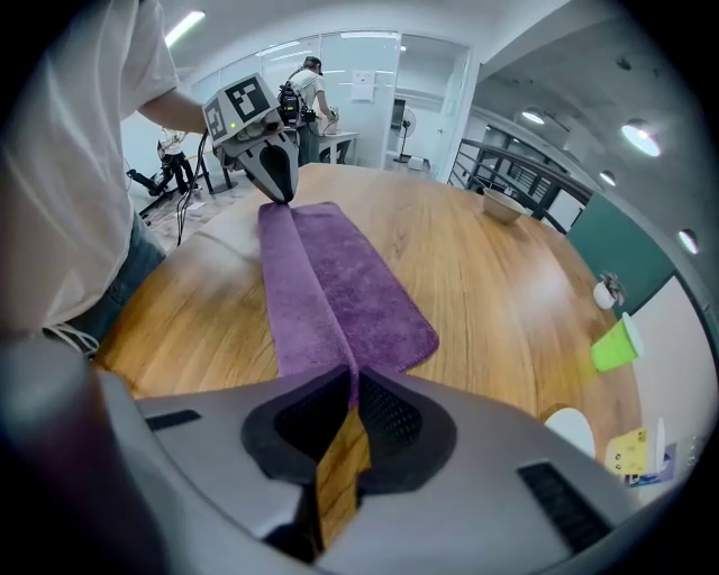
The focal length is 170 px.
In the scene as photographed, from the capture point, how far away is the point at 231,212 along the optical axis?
10.85 inches

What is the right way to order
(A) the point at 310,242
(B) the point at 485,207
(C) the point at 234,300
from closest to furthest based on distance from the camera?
(C) the point at 234,300 → (A) the point at 310,242 → (B) the point at 485,207

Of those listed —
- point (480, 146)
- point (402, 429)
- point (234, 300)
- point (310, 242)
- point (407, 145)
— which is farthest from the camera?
point (407, 145)

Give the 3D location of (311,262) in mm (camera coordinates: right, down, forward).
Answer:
(-54, -25, 191)

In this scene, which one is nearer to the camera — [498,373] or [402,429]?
[402,429]

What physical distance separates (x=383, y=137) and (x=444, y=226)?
260.4 centimetres

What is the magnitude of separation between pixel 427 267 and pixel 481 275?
8.1 cm

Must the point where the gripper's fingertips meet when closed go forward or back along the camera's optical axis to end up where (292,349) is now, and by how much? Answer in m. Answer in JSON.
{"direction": "forward", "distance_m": 0.024}

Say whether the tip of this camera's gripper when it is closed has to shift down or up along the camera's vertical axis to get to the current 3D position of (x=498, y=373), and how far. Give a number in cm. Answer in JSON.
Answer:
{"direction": "down", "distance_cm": 3.1}

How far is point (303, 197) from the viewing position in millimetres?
313

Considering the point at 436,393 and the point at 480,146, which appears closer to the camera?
the point at 436,393

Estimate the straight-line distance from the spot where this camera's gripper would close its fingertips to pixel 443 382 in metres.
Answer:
0.08

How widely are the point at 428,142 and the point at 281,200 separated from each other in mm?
4868

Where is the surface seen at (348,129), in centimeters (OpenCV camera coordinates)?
(-13.4, -223.1, 193.6)

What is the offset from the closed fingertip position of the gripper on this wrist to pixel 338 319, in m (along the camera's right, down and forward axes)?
(-0.011, -0.020, 0.046)

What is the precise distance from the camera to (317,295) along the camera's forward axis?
15.6cm

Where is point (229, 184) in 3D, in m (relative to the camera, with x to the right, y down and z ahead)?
(-2.246, -1.733, 2.274)

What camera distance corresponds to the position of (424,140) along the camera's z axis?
327.1 centimetres

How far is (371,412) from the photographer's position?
8.4 cm

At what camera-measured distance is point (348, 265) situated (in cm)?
19.3

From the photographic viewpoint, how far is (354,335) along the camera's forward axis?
142 mm

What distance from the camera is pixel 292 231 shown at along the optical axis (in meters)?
0.21

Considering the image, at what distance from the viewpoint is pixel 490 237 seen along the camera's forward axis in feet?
0.87

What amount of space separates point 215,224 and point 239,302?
0.22m

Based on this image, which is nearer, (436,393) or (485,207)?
(436,393)

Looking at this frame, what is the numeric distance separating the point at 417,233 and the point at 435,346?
17.7 cm

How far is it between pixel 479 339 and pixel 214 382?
0.25m
